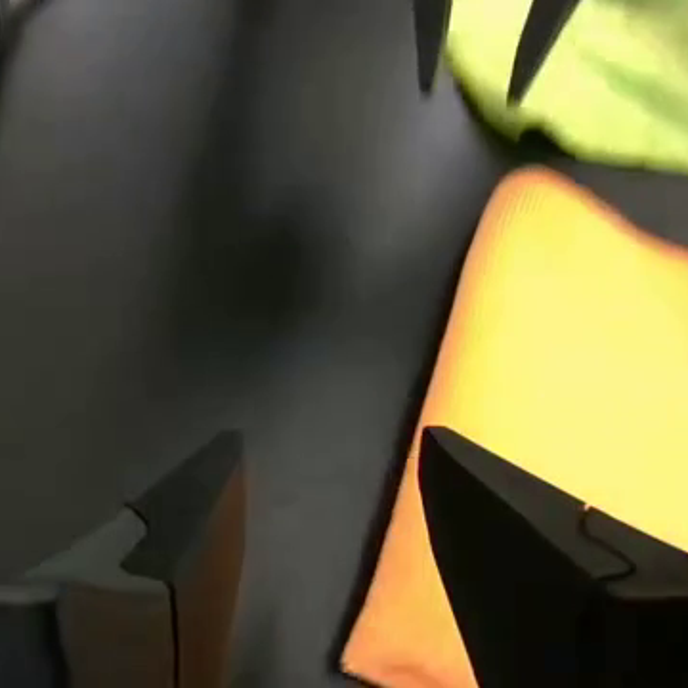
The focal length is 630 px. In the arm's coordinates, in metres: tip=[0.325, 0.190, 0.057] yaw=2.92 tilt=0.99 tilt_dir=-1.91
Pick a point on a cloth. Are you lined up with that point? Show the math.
Cloth: pixel (654, 362)
Spot straight below the gripper: (265, 565)
Offset right in the picture ~ 0.139 m
Offset up in the picture ~ 0.076 m
Picture right, in the arm's axes = (cos(yaw), sin(yaw)) = (cos(2.92), sin(2.92)) = (-0.976, 0.220)
Picture up, in the arm's axes = (-sin(yaw), cos(yaw)) = (-0.220, -0.976)
Move = offset right * picture right + offset up * picture up = 0.139 * (-0.976, 0.220) + 0.076 * (-0.220, -0.976) = (-0.152, -0.044) m
Goal = tip + move = (0.325, 0.190) + (-0.152, -0.044) = (0.173, 0.146) m
Length of the move = sqrt((-0.152)**2 + (-0.044)**2) = 0.158 m
Lined up (within 0.02 m)? 0.158 >= 0.02, so no
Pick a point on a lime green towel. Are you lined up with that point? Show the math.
Lime green towel: pixel (671, 88)
Spot straight below the gripper: (265, 565)
Offset right in the picture ~ 0.225 m
Offset up in the picture ~ 0.270 m
Picture right, in the arm's axes = (cos(yaw), sin(yaw)) = (cos(2.92), sin(2.92)) = (-0.976, 0.220)
Picture up, in the arm's axes = (-sin(yaw), cos(yaw)) = (-0.220, -0.976)
Move = offset right * picture right + offset up * picture up = 0.225 * (-0.976, 0.220) + 0.270 * (-0.220, -0.976) = (-0.279, -0.214) m
Goal = tip + move = (0.325, 0.190) + (-0.279, -0.214) = (0.046, -0.024) m
Length of the move = sqrt((-0.279)**2 + (-0.214)**2) = 0.352 m
Lined up (within 0.02 m)? 0.352 >= 0.02, so no
